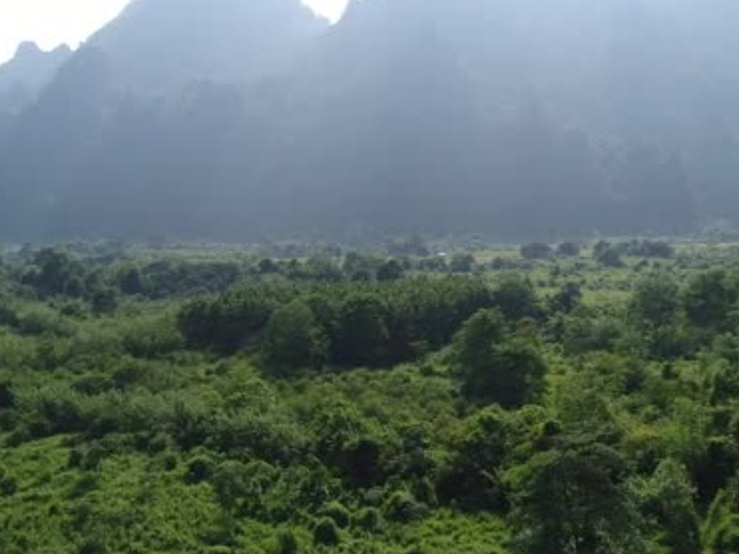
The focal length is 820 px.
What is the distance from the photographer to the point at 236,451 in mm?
33748

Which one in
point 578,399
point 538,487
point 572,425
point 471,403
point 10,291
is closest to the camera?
point 538,487

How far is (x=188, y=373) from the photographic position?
47982 millimetres

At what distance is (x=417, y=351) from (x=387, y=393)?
11.7m

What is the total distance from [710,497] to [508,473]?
7.00 m

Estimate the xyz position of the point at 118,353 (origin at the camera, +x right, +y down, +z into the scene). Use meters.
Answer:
(-15.16, 4.67, 51.96)

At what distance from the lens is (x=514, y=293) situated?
2537 inches

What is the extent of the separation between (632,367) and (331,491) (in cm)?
1875

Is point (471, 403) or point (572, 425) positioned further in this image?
point (471, 403)

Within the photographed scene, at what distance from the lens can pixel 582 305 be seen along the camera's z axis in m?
67.4

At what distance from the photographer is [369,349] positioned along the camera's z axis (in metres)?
53.7

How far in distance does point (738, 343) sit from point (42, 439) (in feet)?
115

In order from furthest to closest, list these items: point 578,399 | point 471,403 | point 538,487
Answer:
1. point 471,403
2. point 578,399
3. point 538,487

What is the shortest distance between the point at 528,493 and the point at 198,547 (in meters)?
12.3

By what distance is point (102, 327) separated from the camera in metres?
58.8

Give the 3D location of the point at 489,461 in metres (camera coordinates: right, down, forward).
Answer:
(4.53, 6.97, 30.88)

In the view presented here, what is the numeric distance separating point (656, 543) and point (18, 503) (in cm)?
2202

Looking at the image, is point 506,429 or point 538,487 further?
point 506,429

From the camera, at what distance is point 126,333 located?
56236 millimetres

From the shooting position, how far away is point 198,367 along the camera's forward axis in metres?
50.6

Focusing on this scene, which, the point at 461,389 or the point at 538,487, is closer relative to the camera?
the point at 538,487

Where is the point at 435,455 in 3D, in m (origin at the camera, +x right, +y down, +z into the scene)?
(2.59, 6.96, 32.07)

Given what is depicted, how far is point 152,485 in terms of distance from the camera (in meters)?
31.3
